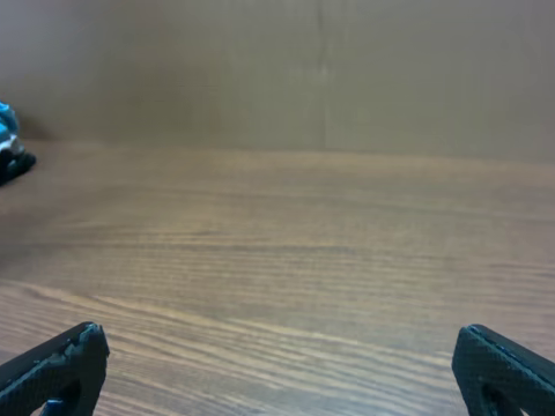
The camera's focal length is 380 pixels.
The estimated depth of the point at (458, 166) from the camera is 54.4 centimeters.
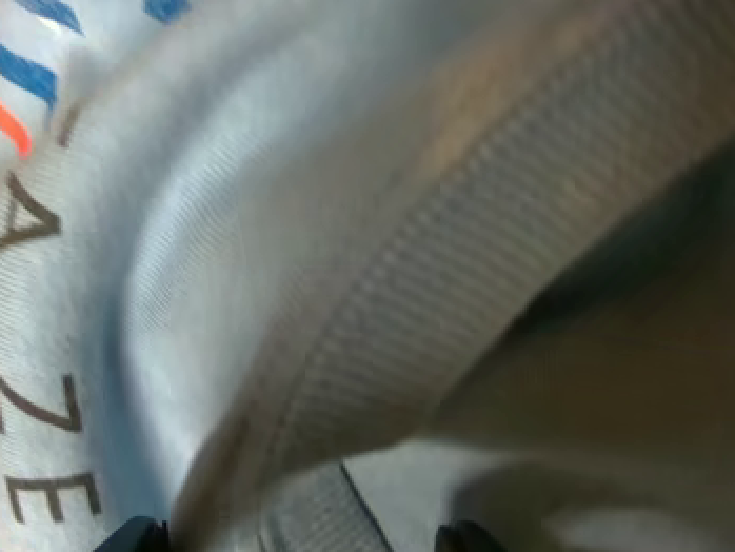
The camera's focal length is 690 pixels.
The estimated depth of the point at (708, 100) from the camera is 7.7 centimeters.
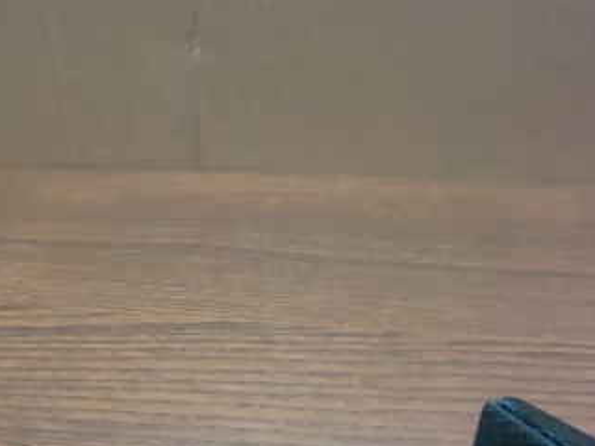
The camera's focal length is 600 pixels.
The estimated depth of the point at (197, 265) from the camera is 47.4 centimeters.
